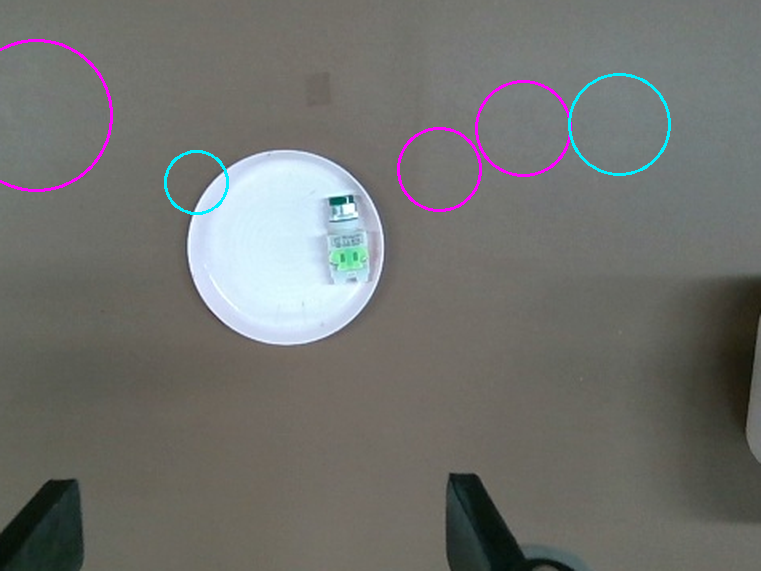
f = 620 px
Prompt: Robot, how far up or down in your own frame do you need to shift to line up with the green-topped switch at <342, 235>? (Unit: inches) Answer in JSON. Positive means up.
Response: {"up_in": 1.7}

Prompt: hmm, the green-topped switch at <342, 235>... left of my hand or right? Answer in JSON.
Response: {"estimate": "right"}

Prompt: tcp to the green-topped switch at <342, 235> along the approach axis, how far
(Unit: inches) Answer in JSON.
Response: {"estimate_in": 16.3}

